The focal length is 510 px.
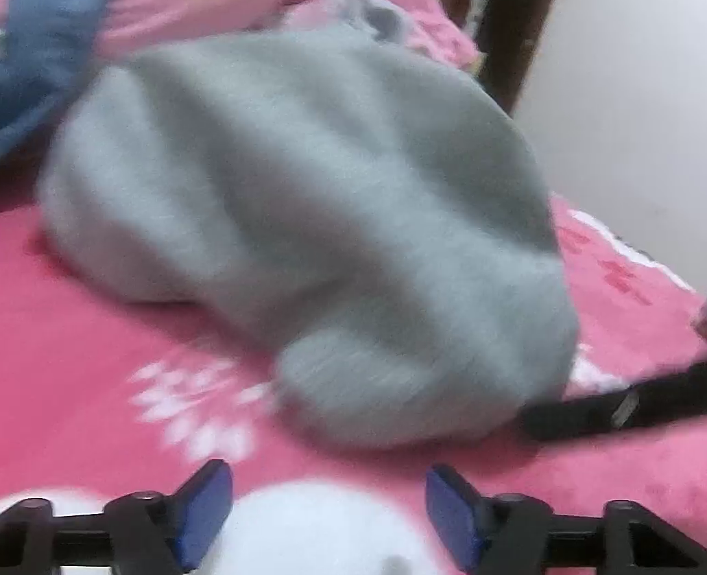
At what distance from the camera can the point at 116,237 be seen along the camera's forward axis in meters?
0.250

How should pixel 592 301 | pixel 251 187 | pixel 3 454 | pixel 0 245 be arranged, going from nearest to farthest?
1. pixel 3 454
2. pixel 251 187
3. pixel 0 245
4. pixel 592 301

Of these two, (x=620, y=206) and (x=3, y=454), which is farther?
(x=620, y=206)

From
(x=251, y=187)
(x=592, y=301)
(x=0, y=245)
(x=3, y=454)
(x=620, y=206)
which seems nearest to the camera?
(x=3, y=454)

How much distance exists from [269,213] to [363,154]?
0.049m

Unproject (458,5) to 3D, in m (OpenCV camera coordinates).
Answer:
(0.615, -1.643, 2.590)

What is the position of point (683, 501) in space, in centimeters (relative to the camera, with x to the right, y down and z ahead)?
(20.9, 12.5, 24.8)

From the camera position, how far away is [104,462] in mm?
177

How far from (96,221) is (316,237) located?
0.130 metres

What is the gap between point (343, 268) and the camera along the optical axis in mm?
215

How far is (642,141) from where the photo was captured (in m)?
1.770

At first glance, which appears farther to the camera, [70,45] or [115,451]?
[70,45]

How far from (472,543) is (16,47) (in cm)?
42.7

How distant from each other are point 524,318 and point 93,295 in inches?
9.38

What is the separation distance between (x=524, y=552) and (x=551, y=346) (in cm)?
14.1

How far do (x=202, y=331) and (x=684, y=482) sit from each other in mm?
320

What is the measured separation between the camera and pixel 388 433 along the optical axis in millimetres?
206

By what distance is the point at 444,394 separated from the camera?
19.7cm

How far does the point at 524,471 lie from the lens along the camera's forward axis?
241mm

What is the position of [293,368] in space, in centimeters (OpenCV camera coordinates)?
(-2.5, 3.4, 21.5)

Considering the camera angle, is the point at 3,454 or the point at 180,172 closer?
the point at 3,454

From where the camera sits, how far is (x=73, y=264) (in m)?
0.301

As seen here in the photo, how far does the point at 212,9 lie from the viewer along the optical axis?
1.307 ft
